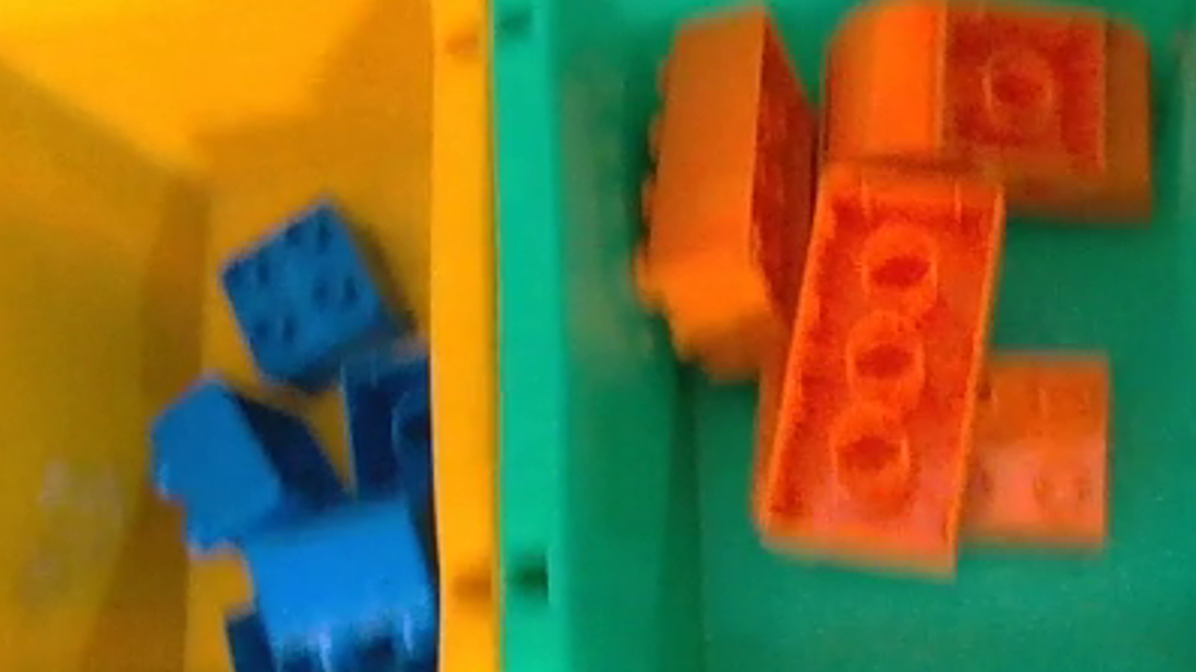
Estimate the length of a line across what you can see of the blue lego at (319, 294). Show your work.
True size ~ 3.1 cm
Edges: (245, 340), (368, 265)
Size in the image = sqrt((368 - 245)**2 + (340 - 265)**2) = 144 px
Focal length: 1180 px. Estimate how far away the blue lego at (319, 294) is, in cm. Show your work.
Distance from the camera = focal length * true size / size in the image = 1180 * 3.1 / 144 = 25.4 cm
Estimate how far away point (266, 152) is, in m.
0.272
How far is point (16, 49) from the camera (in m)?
0.226
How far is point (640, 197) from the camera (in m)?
0.216
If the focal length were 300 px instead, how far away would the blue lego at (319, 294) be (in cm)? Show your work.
Distance from the camera = focal length * true size / size in the image = 300 * 3.1 / 144 = 6.5 cm
